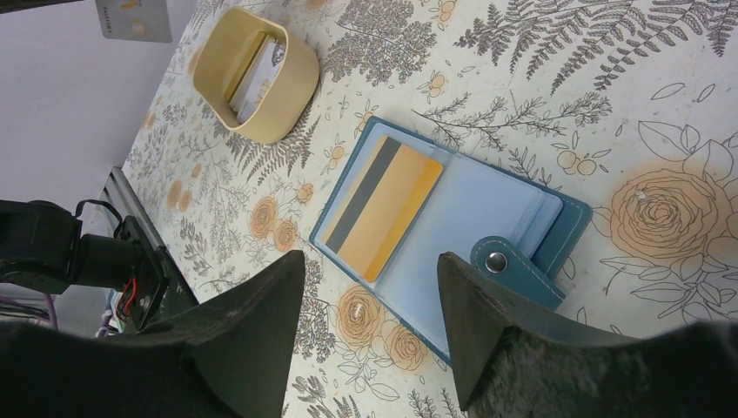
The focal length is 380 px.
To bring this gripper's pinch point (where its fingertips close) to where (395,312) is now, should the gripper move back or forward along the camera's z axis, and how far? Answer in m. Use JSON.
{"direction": "forward", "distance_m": 0.065}

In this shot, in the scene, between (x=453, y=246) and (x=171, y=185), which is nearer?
(x=453, y=246)

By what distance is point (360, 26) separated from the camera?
0.324m

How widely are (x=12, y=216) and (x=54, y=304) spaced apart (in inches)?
16.38

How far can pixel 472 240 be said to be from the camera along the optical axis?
0.195 meters

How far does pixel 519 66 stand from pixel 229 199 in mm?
299

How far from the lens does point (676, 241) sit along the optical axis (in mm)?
152

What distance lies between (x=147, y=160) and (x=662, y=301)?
0.650 metres

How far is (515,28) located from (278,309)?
8.48 inches

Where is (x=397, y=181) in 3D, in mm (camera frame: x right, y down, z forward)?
(16, -20, 239)

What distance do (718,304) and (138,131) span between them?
0.767 m

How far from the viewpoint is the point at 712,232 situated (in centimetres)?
14.6

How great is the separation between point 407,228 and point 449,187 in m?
0.036

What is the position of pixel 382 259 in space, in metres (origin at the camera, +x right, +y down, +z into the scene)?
(0.006, 0.028, 0.234)

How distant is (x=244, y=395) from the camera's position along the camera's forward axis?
0.082m

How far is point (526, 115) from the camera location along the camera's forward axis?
20.8 centimetres

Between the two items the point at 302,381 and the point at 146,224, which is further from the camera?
the point at 146,224

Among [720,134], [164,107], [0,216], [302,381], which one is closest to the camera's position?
[720,134]

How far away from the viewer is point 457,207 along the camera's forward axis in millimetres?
205

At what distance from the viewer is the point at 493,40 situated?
23.4 cm

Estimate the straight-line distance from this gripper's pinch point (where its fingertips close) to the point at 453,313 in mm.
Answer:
42

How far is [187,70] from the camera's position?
57.4 cm

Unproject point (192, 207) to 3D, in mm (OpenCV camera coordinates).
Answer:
(-211, -7, 440)

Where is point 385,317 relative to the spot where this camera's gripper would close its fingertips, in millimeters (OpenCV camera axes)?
(8, 46, 83)

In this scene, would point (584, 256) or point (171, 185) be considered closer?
point (584, 256)

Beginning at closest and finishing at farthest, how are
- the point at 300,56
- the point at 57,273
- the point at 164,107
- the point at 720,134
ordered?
1. the point at 720,134
2. the point at 300,56
3. the point at 57,273
4. the point at 164,107

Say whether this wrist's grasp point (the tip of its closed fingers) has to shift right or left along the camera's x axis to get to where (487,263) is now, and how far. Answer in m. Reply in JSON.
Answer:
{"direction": "right", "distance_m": 0.053}
